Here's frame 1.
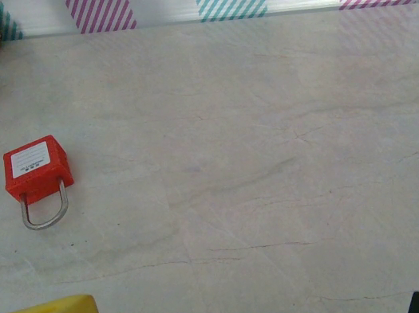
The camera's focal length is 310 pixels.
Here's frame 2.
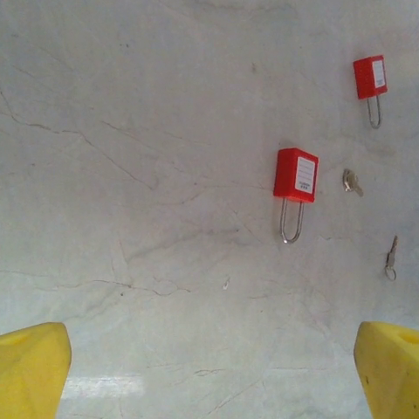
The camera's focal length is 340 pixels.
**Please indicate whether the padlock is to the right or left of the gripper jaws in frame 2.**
Right

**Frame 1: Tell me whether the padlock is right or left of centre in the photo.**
Left

